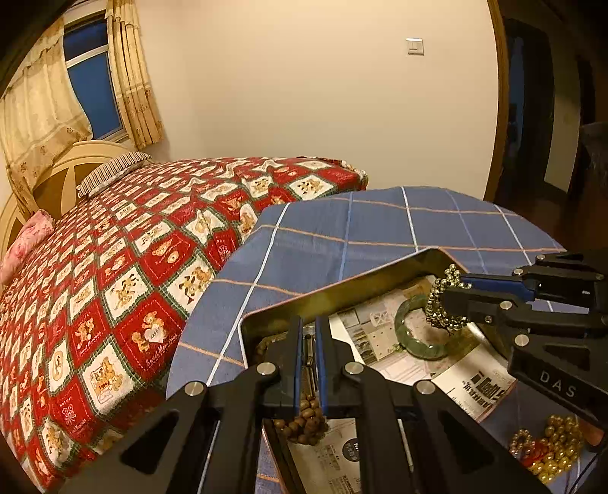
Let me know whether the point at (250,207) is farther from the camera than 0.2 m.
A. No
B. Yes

B.

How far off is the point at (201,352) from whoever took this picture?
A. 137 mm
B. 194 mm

B.

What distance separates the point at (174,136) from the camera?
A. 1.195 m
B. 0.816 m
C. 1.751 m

C.

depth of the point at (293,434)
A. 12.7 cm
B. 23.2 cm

A.

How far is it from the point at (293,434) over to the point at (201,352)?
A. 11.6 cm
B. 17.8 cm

A.

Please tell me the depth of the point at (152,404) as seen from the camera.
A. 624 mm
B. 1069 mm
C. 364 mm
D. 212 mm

D.

